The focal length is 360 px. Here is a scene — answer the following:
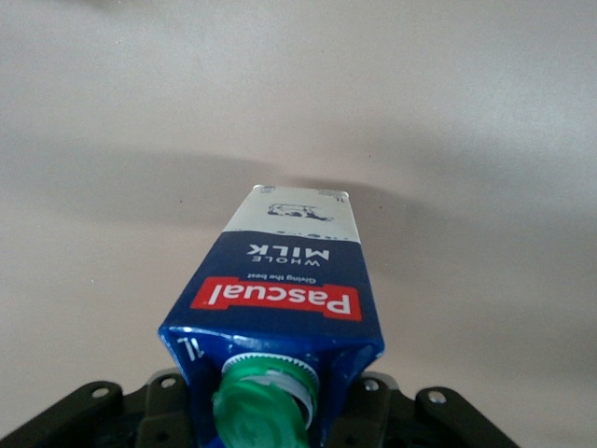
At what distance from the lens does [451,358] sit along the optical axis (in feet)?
1.53

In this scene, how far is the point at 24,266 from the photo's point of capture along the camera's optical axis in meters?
0.42

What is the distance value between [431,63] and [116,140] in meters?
0.32

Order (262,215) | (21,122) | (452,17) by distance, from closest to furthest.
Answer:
(262,215) → (452,17) → (21,122)

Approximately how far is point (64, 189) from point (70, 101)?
0.10 metres

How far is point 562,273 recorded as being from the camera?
41.9cm

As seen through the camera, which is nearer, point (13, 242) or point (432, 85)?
point (432, 85)

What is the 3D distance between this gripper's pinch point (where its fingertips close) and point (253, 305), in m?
0.06

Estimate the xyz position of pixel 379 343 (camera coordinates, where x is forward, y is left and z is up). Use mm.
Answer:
(108, -23, -34)

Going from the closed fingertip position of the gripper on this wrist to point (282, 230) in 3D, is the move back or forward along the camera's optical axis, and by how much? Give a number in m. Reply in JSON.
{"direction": "forward", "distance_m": 0.021}

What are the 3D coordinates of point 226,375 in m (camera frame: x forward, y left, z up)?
(0.111, 0.023, -0.045)

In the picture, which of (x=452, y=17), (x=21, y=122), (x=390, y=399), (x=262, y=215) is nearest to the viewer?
(x=390, y=399)

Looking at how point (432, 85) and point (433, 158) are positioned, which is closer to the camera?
point (432, 85)

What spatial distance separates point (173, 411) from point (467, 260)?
1.283 ft

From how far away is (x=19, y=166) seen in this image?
14.95 inches

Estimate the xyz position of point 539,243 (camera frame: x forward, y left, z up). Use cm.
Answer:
(40.6, -27.0, -1.7)

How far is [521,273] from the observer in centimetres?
42.0

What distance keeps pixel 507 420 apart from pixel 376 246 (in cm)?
33.9

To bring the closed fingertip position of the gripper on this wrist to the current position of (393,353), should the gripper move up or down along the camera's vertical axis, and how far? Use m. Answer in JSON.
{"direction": "down", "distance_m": 0.099}

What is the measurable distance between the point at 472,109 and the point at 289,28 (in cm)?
19.3

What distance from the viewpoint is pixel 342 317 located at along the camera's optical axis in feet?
0.38

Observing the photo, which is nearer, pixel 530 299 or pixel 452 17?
pixel 452 17

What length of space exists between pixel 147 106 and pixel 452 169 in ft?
1.04

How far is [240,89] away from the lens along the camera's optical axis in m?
0.35

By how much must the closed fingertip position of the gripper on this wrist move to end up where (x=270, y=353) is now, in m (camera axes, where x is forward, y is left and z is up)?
(-0.056, -0.001, 0.025)

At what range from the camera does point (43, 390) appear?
1.623ft

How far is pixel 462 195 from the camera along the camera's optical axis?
0.39 meters
